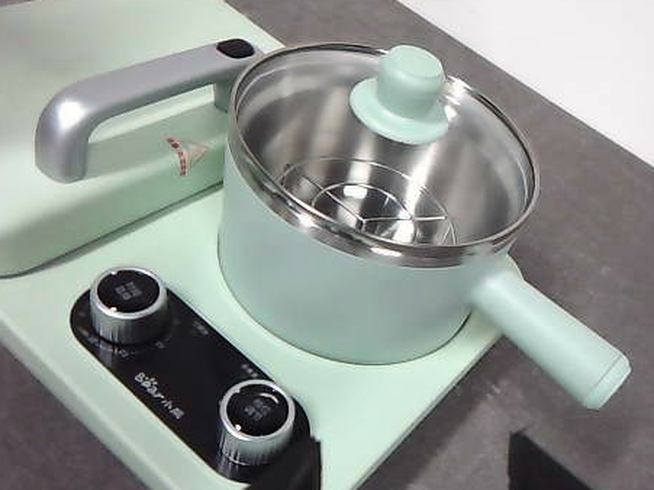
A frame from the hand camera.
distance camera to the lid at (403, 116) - 304 millimeters
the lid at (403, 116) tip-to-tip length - 158 millimeters
